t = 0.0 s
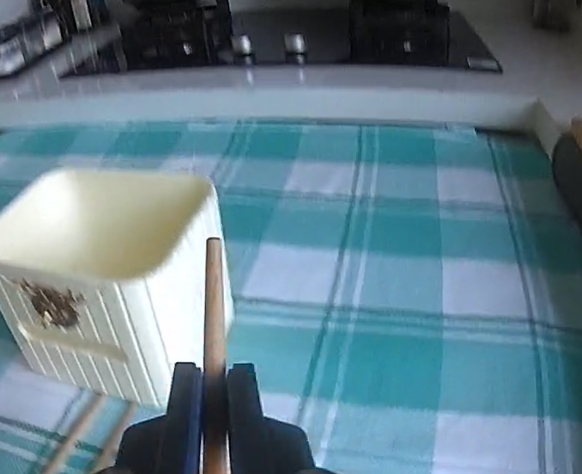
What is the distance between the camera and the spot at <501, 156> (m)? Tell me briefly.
I'd estimate 0.65 m.
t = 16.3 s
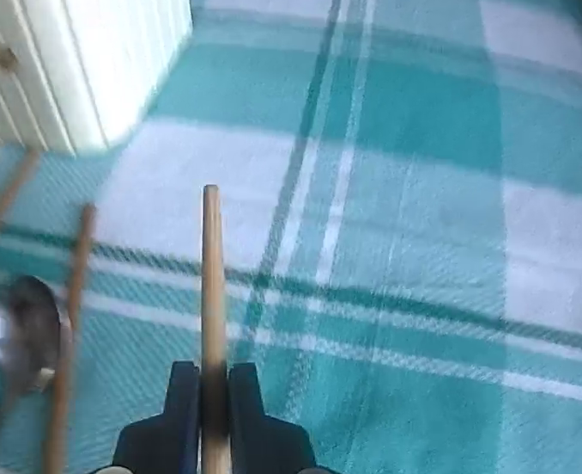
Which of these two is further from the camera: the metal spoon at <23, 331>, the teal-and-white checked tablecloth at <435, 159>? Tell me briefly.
The more distant is the teal-and-white checked tablecloth.
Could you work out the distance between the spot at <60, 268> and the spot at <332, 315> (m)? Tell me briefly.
They're about 0.11 m apart.
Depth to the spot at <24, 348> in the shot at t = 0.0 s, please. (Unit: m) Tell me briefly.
It's 0.37 m away.
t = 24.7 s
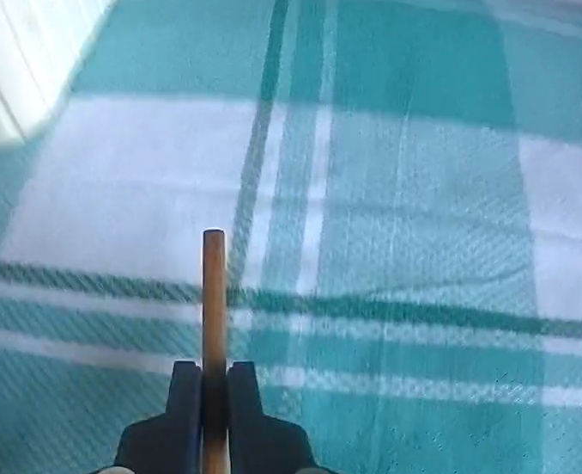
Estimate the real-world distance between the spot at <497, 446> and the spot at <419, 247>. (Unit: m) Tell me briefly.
That's roughly 0.07 m.
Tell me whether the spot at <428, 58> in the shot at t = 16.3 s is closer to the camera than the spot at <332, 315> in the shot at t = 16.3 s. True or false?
False
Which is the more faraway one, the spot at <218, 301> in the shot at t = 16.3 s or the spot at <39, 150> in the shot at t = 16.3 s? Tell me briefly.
The spot at <39, 150> in the shot at t = 16.3 s is deeper.
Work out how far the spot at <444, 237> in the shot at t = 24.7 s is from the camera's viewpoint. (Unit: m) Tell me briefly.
The depth is 0.17 m.
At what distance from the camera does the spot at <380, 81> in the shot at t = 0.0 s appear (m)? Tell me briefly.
The camera is 0.73 m from the spot at <380, 81> in the shot at t = 0.0 s.
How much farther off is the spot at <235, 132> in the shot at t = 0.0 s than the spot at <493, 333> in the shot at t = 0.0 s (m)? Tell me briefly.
It's 0.31 m farther away.
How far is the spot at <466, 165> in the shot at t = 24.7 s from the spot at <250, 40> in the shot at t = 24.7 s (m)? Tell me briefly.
approx 0.10 m
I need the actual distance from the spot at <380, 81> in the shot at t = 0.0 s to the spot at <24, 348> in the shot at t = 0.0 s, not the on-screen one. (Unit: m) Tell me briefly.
Just about 0.58 m.
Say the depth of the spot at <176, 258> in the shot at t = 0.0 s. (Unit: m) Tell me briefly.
0.32 m or so.
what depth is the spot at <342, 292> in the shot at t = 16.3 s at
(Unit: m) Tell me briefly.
I'd estimate 0.20 m.
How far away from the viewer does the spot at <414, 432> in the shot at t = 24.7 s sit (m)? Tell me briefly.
Its depth is about 0.14 m.
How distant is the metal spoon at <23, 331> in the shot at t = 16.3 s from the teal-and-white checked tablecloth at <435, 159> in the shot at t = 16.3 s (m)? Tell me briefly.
Somewhere around 0.19 m.
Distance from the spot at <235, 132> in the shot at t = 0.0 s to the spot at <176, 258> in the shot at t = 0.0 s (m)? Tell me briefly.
Roughly 0.44 m.
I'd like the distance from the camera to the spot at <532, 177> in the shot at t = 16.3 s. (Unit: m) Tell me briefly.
It's about 0.24 m away.
